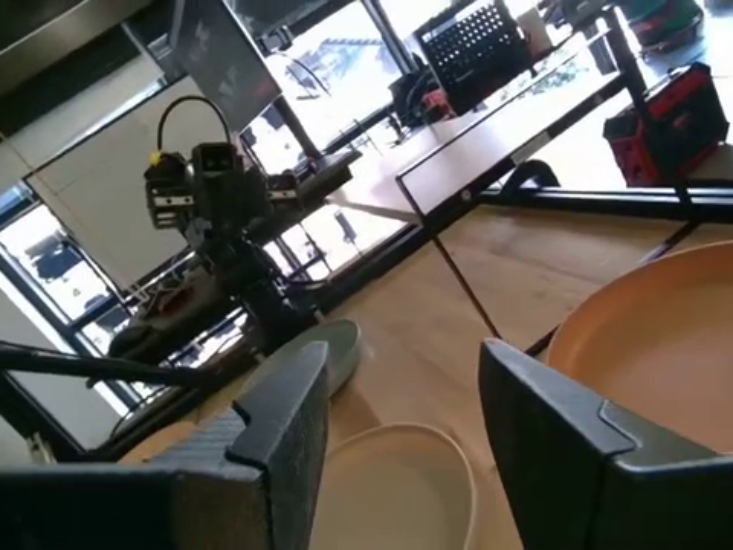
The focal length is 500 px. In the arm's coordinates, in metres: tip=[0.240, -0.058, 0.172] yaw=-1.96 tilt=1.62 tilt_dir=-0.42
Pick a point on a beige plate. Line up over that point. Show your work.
Beige plate: at (701, 341)
Spot straight below the gripper: below the image
Offset right in the image ≈ 0.134 m
Offset up in the image ≈ 0.190 m
Image right, in the arm's axes = (cos(yaw), sin(yaw)) = (cos(-1.96), sin(-1.96)) = (-0.379, -0.925)
Image up, in the arm's axes = (-sin(yaw), cos(yaw)) = (0.925, -0.379)
Move = offset right * image right + offset up * image up = 0.134 * (-0.379, -0.925) + 0.190 * (0.925, -0.379) = (0.125, -0.196) m
Target = tip + move = (0.240, -0.058) + (0.125, -0.196) = (0.365, -0.254) m
Length of the move = sqrt(0.125^2 + (-0.196)^2) = 0.232 m
Lined up already (within 0.02 m)? 0.232 >= 0.02, so no
